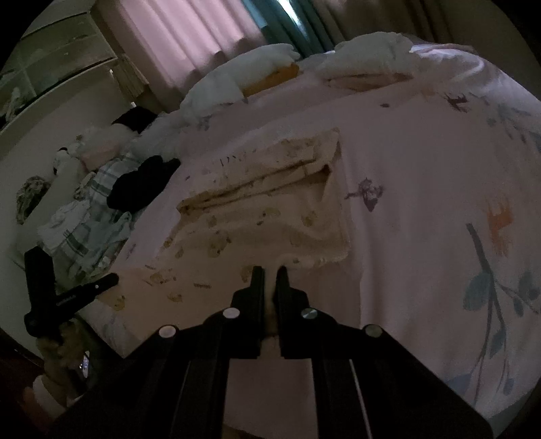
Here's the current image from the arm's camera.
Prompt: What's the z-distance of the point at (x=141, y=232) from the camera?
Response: 53.8 cm.

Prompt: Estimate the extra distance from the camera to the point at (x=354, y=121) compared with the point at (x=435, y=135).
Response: 13.1 cm.

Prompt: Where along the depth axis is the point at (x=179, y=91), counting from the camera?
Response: 129.3 cm.

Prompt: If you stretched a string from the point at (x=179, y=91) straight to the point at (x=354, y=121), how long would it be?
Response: 153.2 cm.

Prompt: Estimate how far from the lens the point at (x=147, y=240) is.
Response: 47.5 cm.

